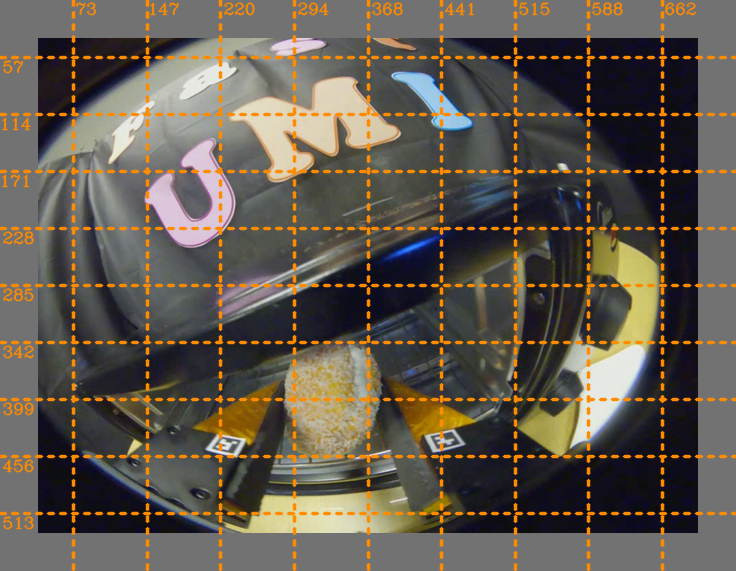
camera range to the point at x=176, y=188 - 38.5cm
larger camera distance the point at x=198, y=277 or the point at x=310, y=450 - the point at x=198, y=277
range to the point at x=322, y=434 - 8.8cm
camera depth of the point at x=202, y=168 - 38.1cm
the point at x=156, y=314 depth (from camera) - 48.3cm
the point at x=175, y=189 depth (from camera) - 38.6cm
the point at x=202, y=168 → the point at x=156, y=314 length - 54.0cm
